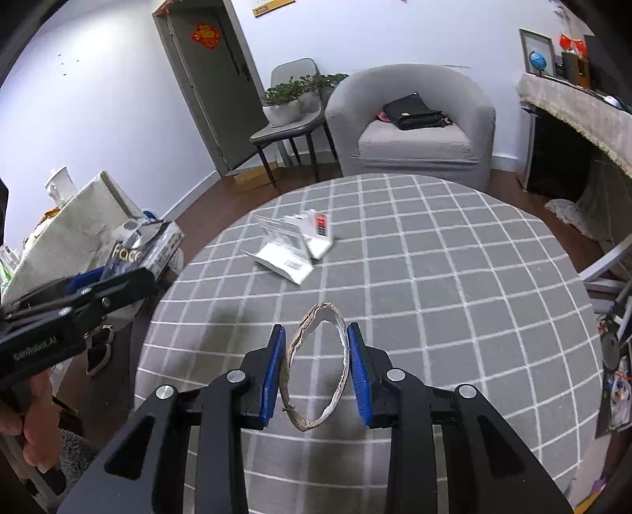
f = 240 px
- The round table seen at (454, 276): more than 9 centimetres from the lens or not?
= Yes.
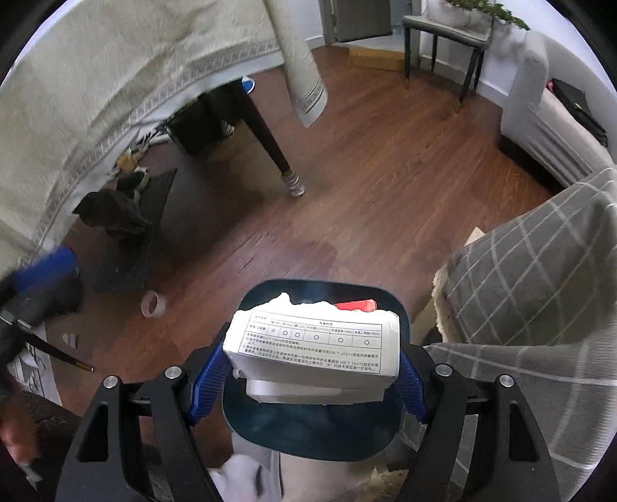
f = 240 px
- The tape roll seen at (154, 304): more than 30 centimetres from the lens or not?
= Yes.
